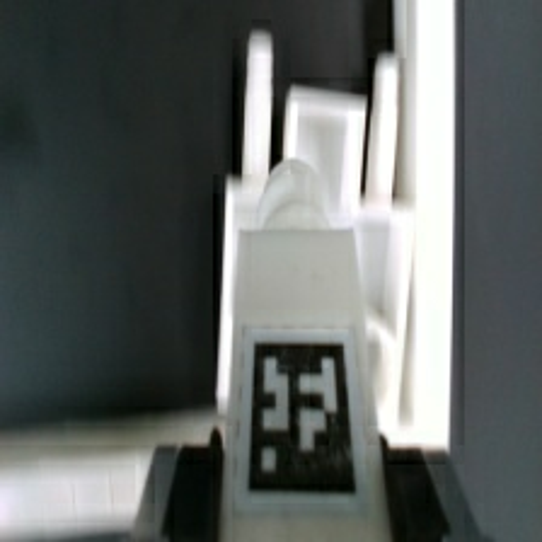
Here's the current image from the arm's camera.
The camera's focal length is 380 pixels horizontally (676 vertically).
Operator: Is pixel [344, 30] nearer than 20 inches to the camera or not? Answer yes or no.
Robot: Yes.
Operator: Is pixel [504, 306] nearer than 20 inches to the camera or not? Answer yes or no.
Robot: Yes.
Operator: Is pixel [436, 32] nearer than 15 inches to the camera or not? Answer yes or no.
Robot: Yes.
Operator: Is pixel [185, 192] nearer than 20 inches to the camera or not? Answer yes or no.
Robot: Yes.
Operator: Is pixel [148, 214] nearer than 4.2 inches to the camera or not? Answer yes or no.
Robot: No.
Operator: Is pixel [187, 405] nearer than 5 inches to the camera or not? Answer yes or no.
Robot: No.
